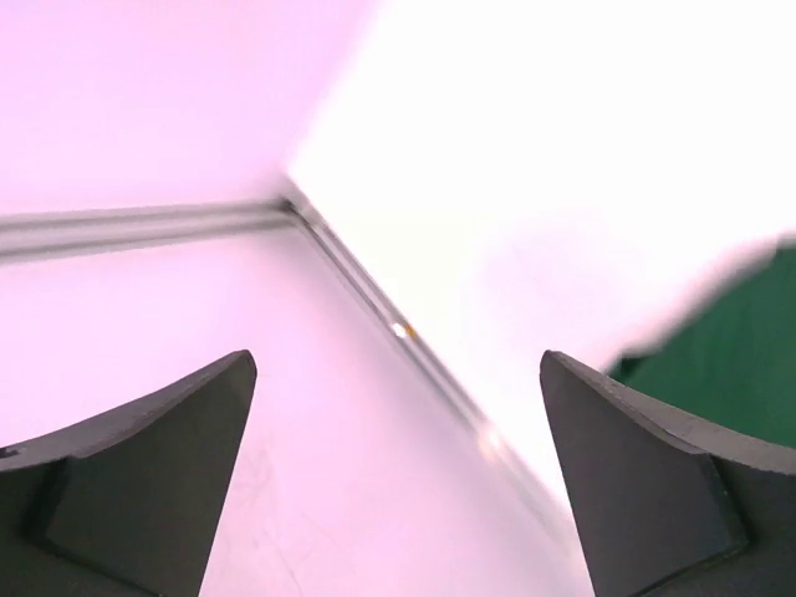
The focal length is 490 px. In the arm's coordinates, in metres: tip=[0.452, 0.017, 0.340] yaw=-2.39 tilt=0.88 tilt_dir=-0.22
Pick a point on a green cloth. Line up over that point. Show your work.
Green cloth: pixel (725, 367)
Spot straight below the gripper: (615, 264)
Gap right in the picture ≈ 0.086 m
Gap up in the picture ≈ -0.066 m
Picture right, in the arm's axes = (cos(yaw), sin(yaw)) = (cos(-2.39), sin(-2.39)) = (-0.731, -0.683)
Picture up, in the arm's axes = (-sin(yaw), cos(yaw)) = (0.683, -0.731)
Move = gap right × picture right + gap up × picture up = 0.086 × (-0.731, -0.683) + (-0.066) × (0.683, -0.731) = (-0.108, -0.010) m
New position = tip + move = (0.452, 0.017) + (-0.108, -0.010) = (0.344, 0.007) m
Distance to move = √((-0.108)² + (-0.010)²) = 0.108 m
Already lined up (within 0.02 m)? 0.108 ≥ 0.02, so no
